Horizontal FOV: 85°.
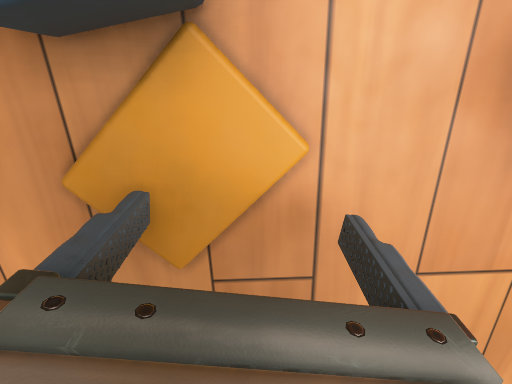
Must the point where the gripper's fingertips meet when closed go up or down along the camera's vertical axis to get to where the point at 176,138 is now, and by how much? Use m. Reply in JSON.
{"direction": "up", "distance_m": 0.047}

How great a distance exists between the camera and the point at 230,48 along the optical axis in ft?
0.52

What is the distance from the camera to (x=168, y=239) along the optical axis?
0.19 m

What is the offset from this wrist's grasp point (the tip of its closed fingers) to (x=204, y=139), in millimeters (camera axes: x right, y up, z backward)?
(-26, 47, -5)

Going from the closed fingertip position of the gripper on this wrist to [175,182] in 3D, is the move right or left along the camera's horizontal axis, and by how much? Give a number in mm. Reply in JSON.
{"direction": "left", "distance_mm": 46}

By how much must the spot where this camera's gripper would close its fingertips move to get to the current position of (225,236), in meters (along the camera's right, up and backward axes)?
(-0.017, -0.017, -0.043)

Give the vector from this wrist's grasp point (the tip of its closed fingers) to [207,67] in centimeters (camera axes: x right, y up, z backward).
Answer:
(-2.1, 8.3, 1.0)

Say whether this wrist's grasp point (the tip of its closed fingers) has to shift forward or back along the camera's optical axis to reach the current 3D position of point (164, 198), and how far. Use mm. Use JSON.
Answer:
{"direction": "forward", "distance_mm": 19}

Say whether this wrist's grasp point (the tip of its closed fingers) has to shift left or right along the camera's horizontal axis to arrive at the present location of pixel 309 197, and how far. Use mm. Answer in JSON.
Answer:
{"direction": "right", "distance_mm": 42}

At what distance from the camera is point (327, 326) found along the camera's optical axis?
6.8 cm

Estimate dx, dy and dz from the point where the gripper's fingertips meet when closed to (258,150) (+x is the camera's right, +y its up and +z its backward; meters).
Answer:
(0.006, 0.040, -0.008)

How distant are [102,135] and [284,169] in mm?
111

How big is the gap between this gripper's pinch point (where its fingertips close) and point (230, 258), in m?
0.06

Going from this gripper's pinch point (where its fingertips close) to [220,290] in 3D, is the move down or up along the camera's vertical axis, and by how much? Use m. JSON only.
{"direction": "down", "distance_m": 0.064}

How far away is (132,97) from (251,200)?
0.09 metres

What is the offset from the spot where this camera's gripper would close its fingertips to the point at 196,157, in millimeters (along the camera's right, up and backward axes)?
(-32, 36, -9)

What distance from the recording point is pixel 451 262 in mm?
218

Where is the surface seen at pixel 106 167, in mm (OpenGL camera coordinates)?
(-92, 15, -174)

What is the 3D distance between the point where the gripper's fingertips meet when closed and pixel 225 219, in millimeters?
30

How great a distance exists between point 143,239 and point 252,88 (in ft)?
0.41
